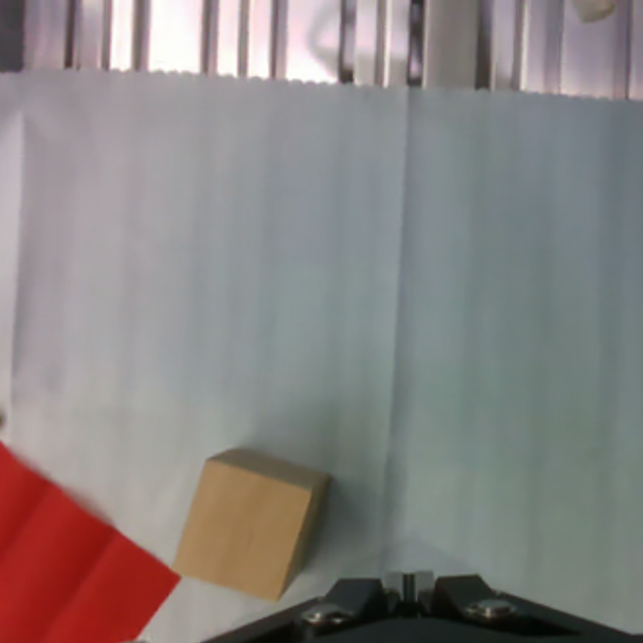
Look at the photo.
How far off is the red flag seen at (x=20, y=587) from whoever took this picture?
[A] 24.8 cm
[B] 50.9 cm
[B] 50.9 cm
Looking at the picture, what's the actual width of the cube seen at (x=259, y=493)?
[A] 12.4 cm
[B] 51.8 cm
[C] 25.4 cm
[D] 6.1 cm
[D] 6.1 cm
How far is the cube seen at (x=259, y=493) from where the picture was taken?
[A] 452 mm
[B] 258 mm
[A] 452 mm
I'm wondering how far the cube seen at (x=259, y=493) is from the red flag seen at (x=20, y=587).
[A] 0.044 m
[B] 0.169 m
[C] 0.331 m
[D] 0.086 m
[B] 0.169 m
